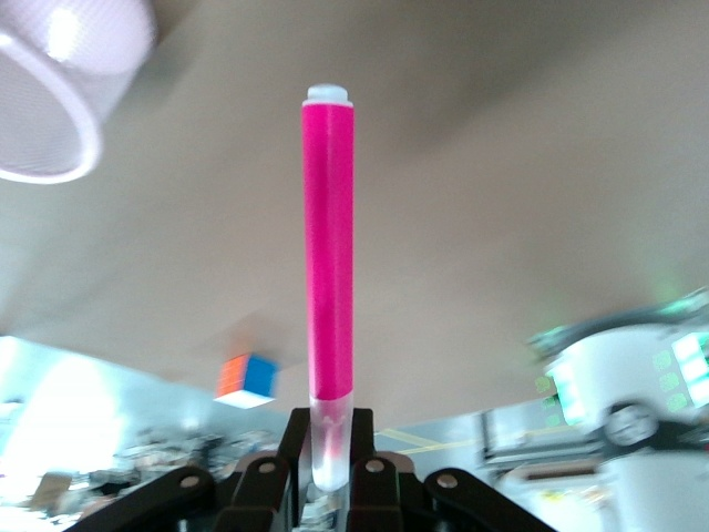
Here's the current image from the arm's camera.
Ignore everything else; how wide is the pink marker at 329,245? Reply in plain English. The width across the pink marker at 329,245 works out to 1.3 centimetres.
